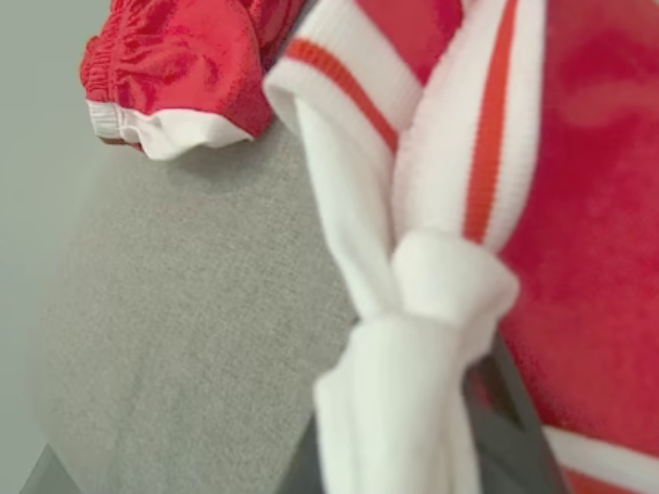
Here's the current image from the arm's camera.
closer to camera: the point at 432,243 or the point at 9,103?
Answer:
the point at 432,243
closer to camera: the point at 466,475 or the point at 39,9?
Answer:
the point at 466,475
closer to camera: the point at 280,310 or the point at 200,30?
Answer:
the point at 280,310
